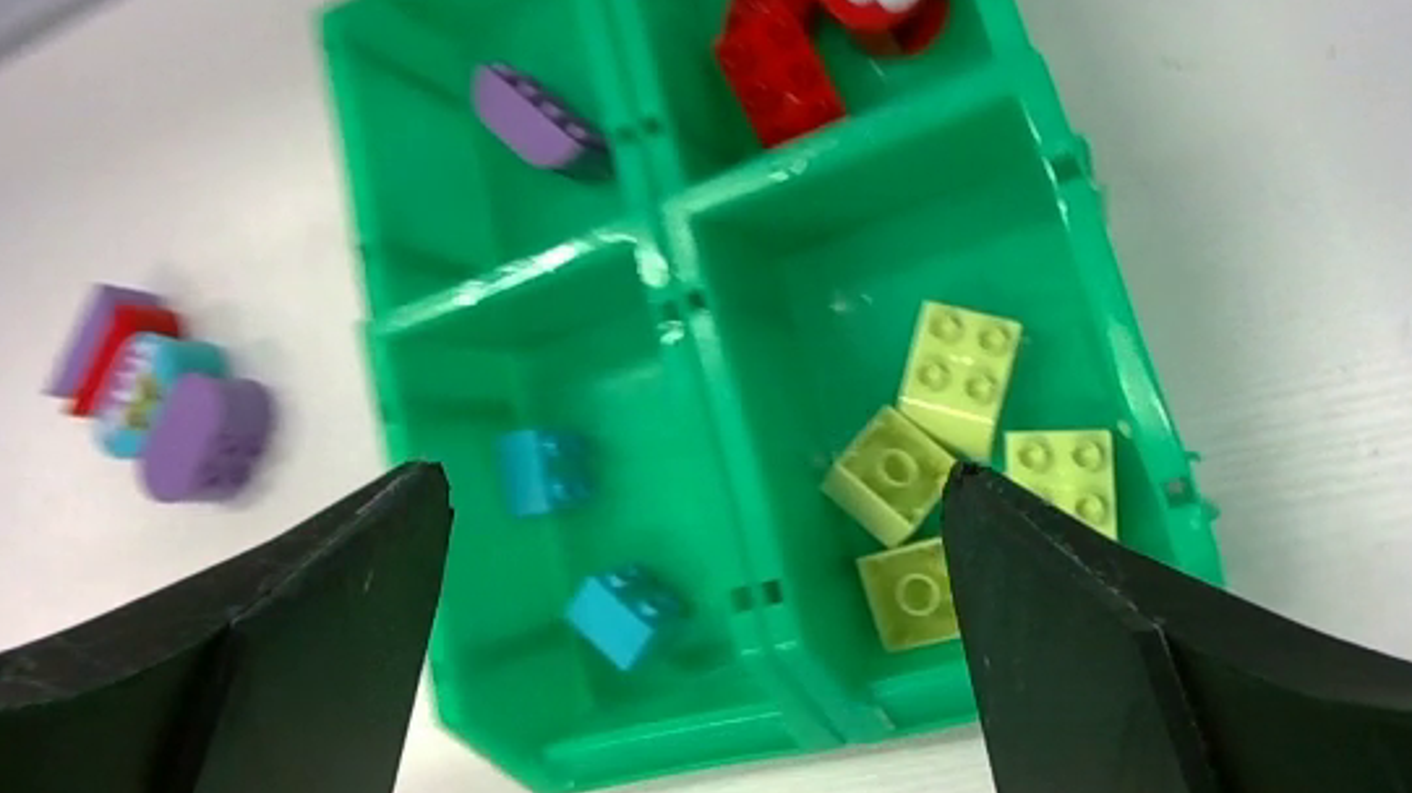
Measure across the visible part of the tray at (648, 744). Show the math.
Actual size ≈ 23.8 cm
Edges: (379, 409), (1088, 159)
Apparent size = √((1088 − 379)² + (409 − 159)²) = 752 px
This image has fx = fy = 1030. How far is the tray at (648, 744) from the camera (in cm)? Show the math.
Depth = focal length × actual size ÷ apparent size = 1030 × 23.8 ÷ 752 = 32.6 cm
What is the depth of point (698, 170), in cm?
33.7
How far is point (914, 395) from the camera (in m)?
0.337
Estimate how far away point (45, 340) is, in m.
0.565
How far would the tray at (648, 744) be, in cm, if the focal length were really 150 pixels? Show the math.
Depth = focal length × actual size ÷ apparent size = 150 × 23.8 ÷ 752 = 4.7 cm
